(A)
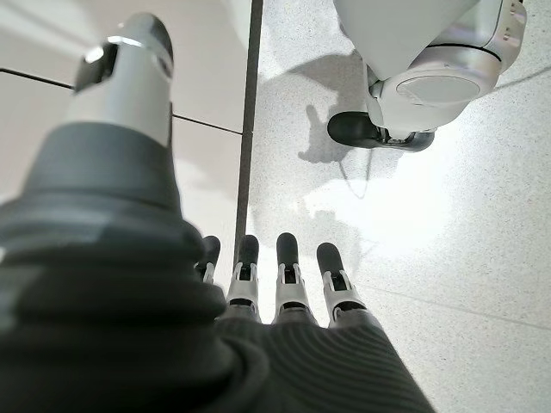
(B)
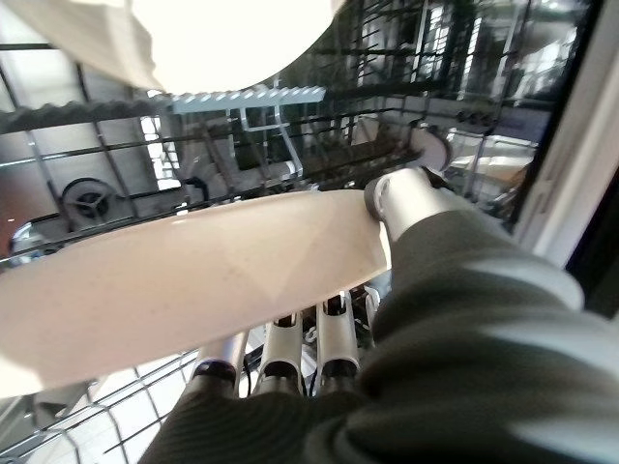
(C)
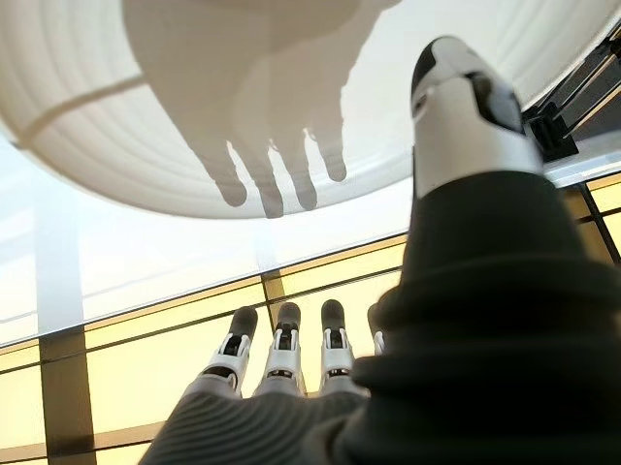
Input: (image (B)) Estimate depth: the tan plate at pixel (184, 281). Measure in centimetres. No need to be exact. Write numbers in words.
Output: nine centimetres
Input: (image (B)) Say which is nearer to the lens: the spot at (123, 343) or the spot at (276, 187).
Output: the spot at (123, 343)
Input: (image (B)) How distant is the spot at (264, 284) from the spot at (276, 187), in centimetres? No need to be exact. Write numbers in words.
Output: twenty-one centimetres
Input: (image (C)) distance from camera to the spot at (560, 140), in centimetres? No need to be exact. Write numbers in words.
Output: forty centimetres
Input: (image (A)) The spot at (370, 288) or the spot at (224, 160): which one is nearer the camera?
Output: the spot at (224, 160)
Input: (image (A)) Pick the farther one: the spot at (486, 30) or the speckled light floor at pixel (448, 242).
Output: the speckled light floor at pixel (448, 242)
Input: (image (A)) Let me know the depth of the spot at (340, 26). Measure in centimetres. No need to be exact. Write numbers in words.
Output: fifty-four centimetres
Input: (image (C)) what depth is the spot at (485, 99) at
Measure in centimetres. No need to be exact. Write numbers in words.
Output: eight centimetres
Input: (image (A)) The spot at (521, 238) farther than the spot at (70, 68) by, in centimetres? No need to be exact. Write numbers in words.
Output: twenty-five centimetres
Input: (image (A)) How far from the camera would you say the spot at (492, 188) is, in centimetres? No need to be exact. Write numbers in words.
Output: fifty-one centimetres
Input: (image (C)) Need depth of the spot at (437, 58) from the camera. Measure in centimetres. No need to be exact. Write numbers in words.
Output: nine centimetres
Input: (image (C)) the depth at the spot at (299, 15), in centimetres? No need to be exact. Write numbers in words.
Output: eleven centimetres
